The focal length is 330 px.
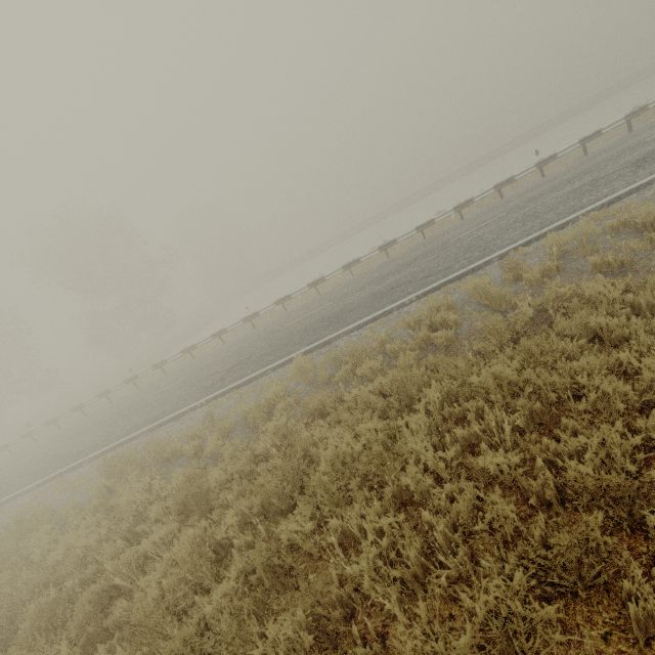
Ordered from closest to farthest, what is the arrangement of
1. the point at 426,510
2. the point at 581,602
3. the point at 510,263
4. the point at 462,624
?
the point at 581,602, the point at 462,624, the point at 426,510, the point at 510,263

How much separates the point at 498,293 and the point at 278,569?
5.86m

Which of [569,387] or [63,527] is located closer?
[569,387]

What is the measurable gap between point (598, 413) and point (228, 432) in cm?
713

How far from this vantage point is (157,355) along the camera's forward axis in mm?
30234

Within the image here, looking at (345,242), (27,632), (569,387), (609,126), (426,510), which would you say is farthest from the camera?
(345,242)

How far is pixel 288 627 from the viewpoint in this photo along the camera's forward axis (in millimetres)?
2982

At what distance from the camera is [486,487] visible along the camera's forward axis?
3723mm

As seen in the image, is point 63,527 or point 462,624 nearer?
point 462,624

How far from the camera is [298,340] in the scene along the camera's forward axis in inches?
443

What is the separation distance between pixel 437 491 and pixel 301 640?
1.91m

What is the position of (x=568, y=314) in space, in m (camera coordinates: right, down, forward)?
(4.06, -0.22, 5.51)

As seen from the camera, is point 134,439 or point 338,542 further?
point 134,439

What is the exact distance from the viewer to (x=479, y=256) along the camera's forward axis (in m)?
9.75

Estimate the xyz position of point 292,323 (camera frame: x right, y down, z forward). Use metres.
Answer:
(-1.47, -0.15, 13.61)

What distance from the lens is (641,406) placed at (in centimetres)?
367

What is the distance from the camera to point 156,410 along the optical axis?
1229 centimetres

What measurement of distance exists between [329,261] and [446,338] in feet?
102

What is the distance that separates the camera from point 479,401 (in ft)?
15.6

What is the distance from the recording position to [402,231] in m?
28.0
